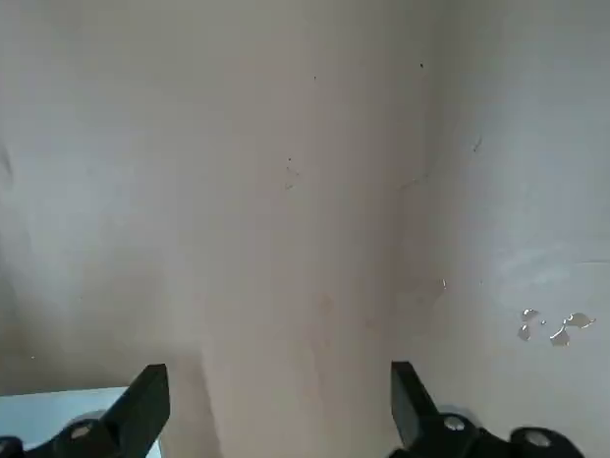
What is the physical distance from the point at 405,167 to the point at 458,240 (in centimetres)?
10.5

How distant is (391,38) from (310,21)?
78mm

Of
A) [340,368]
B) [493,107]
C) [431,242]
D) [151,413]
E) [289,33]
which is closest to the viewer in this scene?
[151,413]

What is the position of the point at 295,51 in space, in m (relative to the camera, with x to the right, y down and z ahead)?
(-0.009, -0.168, 0.359)

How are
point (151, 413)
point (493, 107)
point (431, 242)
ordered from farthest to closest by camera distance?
point (431, 242)
point (493, 107)
point (151, 413)

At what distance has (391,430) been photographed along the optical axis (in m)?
0.497

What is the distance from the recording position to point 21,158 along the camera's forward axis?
37.4 centimetres

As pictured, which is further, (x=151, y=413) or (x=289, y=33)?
(x=289, y=33)

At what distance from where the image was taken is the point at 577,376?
488 millimetres

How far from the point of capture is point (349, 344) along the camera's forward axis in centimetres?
45.6

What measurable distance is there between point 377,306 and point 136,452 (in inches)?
14.08

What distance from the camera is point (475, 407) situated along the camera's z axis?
494 millimetres

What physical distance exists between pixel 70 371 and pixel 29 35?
14.19 inches

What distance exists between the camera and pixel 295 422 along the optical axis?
0.485 meters

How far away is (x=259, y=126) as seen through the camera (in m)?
0.377

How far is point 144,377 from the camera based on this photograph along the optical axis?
0.420 feet

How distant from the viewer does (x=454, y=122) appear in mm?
386

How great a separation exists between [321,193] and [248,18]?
0.179m

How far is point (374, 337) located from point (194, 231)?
0.244 meters

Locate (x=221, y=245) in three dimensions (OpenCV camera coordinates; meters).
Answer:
(-0.090, 0.018, 0.411)

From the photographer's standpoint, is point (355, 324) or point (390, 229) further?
point (355, 324)

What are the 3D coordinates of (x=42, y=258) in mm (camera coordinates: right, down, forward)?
(-283, 32, 405)

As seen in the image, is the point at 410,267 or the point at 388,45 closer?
the point at 388,45
